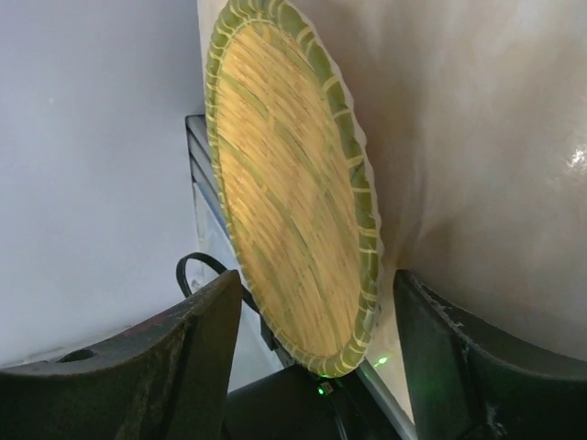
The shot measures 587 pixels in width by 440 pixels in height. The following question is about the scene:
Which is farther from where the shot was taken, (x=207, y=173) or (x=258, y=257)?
(x=207, y=173)

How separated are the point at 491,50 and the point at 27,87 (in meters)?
0.368

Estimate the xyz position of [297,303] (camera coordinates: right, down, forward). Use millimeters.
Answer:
(3, 46, 218)

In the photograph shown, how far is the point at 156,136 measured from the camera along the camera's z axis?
41.2cm

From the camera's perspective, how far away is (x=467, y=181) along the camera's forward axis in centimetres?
10.7

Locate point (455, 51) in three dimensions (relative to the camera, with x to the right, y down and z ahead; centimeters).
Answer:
(4.2, -4.4, 10.0)

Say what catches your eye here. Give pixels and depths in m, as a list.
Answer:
- woven-look yellow scalloped plate (294,211): 0.203 m

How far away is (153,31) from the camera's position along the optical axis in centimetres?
35.5

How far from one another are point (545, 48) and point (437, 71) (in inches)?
1.24

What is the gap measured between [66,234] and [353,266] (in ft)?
1.239

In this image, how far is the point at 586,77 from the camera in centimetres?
7.3

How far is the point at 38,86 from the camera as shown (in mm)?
342

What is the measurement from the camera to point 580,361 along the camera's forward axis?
0.068m

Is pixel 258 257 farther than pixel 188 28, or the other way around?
pixel 188 28

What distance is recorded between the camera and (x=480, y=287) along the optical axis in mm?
112

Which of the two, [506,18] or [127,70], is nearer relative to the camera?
[506,18]

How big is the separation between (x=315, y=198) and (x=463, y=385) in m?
0.114

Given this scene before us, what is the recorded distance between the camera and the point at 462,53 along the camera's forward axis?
98mm
